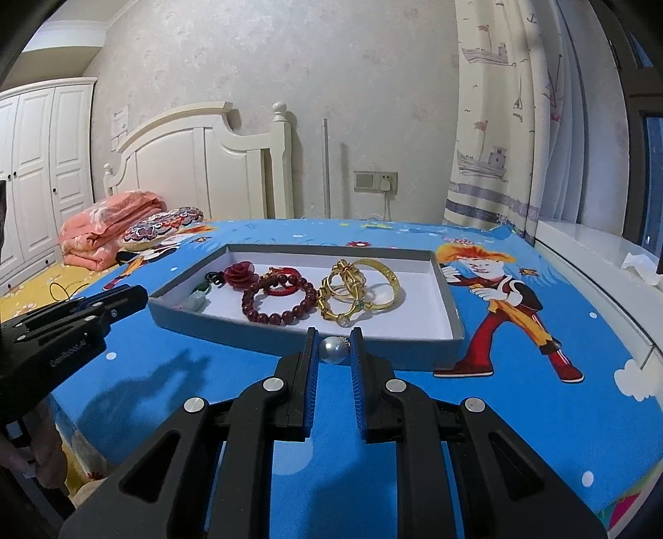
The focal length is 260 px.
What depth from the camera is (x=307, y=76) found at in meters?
0.839

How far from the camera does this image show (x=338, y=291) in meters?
0.283

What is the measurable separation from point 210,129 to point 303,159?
0.502m

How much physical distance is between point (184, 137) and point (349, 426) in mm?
1408

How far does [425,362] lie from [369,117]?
0.983 metres

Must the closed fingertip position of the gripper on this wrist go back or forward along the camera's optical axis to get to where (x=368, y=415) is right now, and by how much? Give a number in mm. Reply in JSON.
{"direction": "back", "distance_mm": 64}

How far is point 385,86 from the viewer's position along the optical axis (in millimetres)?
799

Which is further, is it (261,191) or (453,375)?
(261,191)

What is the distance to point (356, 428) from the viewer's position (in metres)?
0.134

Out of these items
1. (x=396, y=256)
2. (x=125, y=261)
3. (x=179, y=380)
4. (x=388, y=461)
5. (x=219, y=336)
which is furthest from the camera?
(x=125, y=261)

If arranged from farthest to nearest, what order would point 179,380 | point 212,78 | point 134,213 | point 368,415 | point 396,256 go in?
point 134,213, point 212,78, point 396,256, point 179,380, point 368,415

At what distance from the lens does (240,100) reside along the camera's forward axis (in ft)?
3.055

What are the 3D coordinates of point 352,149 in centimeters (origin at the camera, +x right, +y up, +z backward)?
(7.7, 49.8, -94.2)

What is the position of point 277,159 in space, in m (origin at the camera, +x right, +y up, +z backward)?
(-0.228, 0.469, -0.956)

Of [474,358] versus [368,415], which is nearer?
[368,415]

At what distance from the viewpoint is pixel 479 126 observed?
544mm

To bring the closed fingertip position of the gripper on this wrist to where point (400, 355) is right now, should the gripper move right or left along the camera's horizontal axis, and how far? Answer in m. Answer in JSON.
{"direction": "right", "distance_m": 0.046}

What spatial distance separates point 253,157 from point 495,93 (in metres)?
0.952

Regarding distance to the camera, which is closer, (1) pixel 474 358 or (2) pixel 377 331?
(1) pixel 474 358

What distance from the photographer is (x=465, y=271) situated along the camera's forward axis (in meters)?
0.324

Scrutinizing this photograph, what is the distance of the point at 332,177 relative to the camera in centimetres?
100.6

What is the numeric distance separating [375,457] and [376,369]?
74 mm

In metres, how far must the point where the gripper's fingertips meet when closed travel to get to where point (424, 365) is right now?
0.083

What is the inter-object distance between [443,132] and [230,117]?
0.948 meters

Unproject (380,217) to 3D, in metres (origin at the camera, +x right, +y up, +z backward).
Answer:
(0.193, 0.236, -1.031)

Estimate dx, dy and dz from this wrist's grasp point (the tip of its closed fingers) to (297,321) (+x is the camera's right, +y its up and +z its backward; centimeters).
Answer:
(-3.4, -0.8, -10.6)

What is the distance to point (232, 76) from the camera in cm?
88.3
